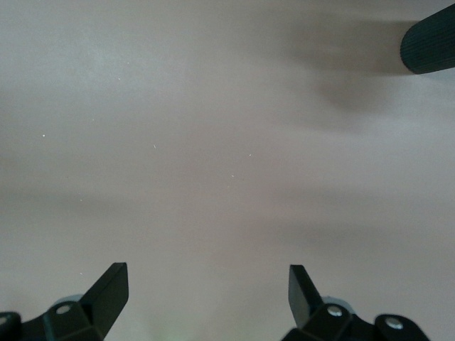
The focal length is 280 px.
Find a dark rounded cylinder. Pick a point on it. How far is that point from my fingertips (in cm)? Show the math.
Where the fingertips would meet: at (211, 271), depth ≈ 16.4 cm
Dark rounded cylinder: at (427, 50), depth ≈ 42.6 cm
Forward = object depth - fingertip depth = 42.6 - 16.4 = 26.2 cm
Right of the fingertips ≈ 32.0 cm
Down from the fingertips ≈ -25.0 cm
Distance = √(forward² + right² + down²) = √(26.2² + 32.0² + (-25.0)²) = 48.3 cm
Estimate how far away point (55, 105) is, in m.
0.534
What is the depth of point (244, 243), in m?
0.591
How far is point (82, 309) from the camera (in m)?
0.111
